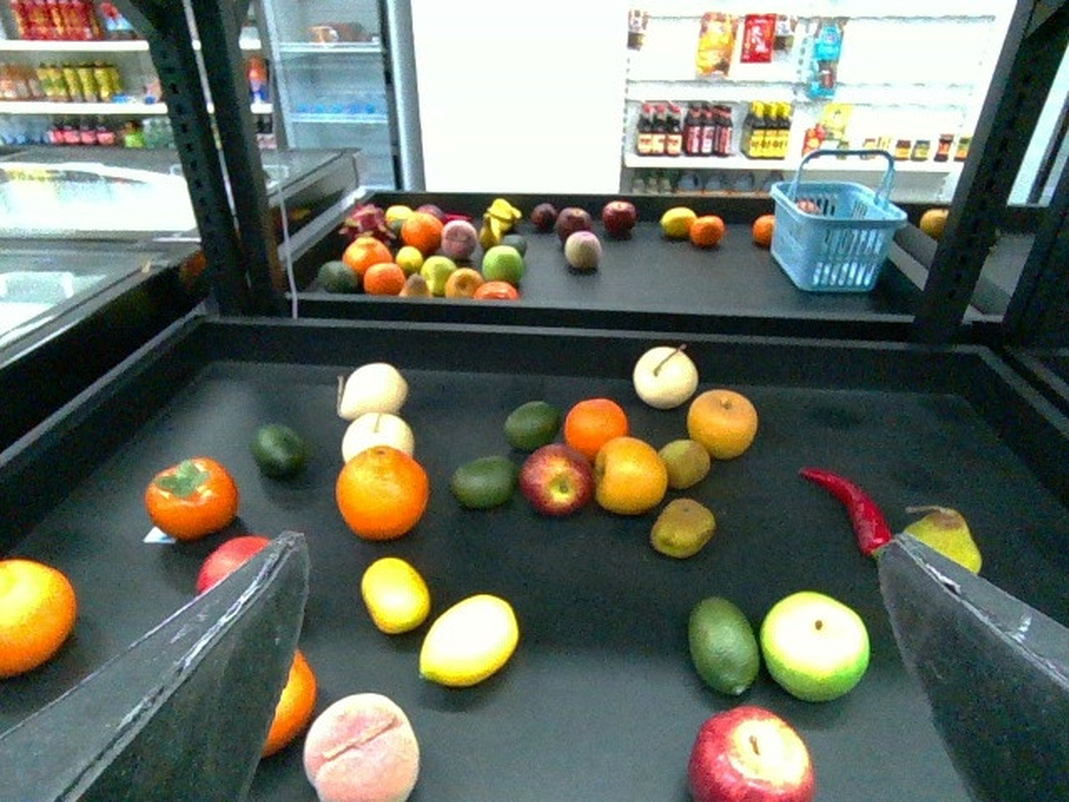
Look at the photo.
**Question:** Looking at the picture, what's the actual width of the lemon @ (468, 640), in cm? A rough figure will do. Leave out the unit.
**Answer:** 7

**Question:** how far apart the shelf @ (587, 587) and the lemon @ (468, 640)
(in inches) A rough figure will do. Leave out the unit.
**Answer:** 6

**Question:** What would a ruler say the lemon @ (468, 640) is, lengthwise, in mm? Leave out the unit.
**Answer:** 93

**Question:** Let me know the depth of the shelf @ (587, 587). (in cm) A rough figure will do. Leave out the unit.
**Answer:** 67

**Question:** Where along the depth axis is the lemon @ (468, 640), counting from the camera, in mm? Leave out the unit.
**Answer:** 552

